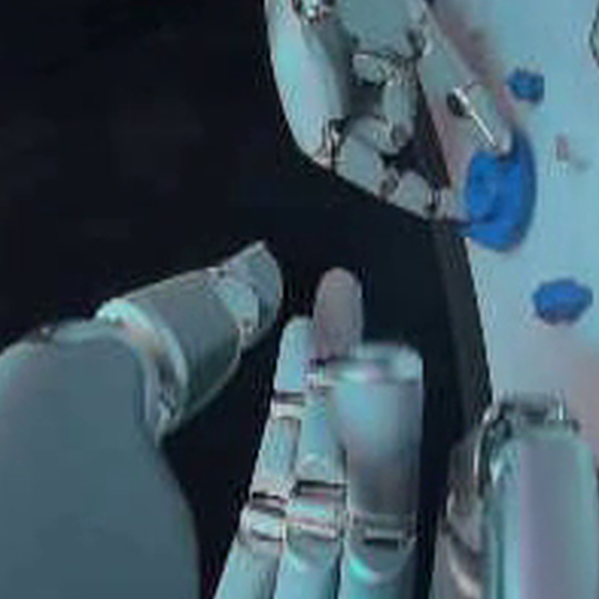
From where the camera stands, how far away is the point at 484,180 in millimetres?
264

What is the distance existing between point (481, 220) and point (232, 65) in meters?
1.05

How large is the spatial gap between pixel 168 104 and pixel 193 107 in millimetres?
79

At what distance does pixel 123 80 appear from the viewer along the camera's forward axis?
118.0 cm

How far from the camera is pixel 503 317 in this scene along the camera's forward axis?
0.907 feet

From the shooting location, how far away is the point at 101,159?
3.353 feet

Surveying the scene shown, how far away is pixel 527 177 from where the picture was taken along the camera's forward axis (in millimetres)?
238

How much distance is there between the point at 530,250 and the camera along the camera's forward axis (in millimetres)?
242

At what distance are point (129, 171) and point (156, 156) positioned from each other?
0.249ft

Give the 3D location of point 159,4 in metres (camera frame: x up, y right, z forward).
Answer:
(0.827, -0.417, 1.266)

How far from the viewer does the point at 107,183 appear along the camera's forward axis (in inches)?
38.42

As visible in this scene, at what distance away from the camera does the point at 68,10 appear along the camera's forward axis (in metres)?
1.22

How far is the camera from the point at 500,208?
0.838 ft

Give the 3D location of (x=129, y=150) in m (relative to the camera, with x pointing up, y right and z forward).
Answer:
(0.332, -0.428, 1.023)

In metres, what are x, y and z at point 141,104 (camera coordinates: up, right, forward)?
(0.466, -0.425, 1.109)
